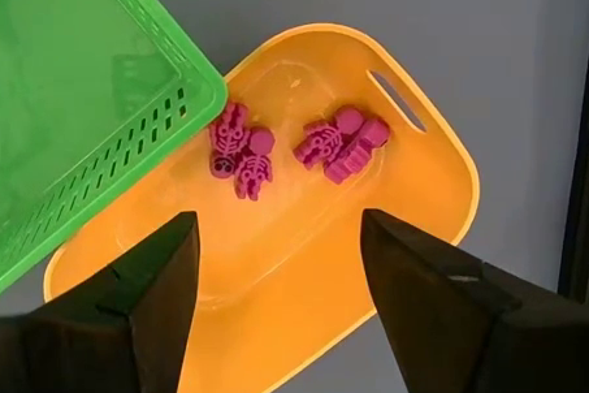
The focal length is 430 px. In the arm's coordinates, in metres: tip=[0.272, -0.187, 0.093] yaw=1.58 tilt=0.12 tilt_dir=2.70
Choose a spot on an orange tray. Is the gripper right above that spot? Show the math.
Orange tray: at (282, 296)
Going straight down, the gripper lands at: (251, 156)
Offset right in the image ≈ 0.015 m
Offset up in the image ≈ -0.067 m
Image right, in the arm's axes = (cos(yaw), sin(yaw)) = (cos(1.58), sin(1.58)) = (-0.009, 1.000)
Image up, in the arm's axes = (-sin(yaw), cos(yaw)) = (-1.000, -0.009)
Move = offset right × image right + offset up × image up = 0.015 × (-0.009, 1.000) + (-0.067) × (-1.000, -0.009) = (0.067, 0.016) m
Goal = tip + move = (0.272, -0.187) + (0.067, 0.016) = (0.339, -0.171) m
Distance to move = √(0.067² + 0.016²) = 0.069 m
Lined up (within 0.02 m)? 0.069 ≥ 0.02, so no
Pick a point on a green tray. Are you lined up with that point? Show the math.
Green tray: at (22, 82)
Going straight down, the gripper lands at: (251, 156)
Offset right in the image ≈ -0.101 m
Offset up in the image ≈ 0.033 m
Image right, in the arm's axes = (cos(yaw), sin(yaw)) = (cos(1.58), sin(1.58)) = (-0.009, 1.000)
Image up, in the arm's axes = (-sin(yaw), cos(yaw)) = (-1.000, -0.009)
Move = offset right × image right + offset up × image up = -0.101 × (-0.009, 1.000) + 0.033 × (-1.000, -0.009) = (-0.032, -0.101) m
Goal = tip + move = (0.272, -0.187) + (-0.032, -0.101) = (0.240, -0.288) m
Distance to move = √((-0.032)² + (-0.101)²) = 0.106 m
Lined up (within 0.02 m)? 0.106 ≥ 0.02, so no
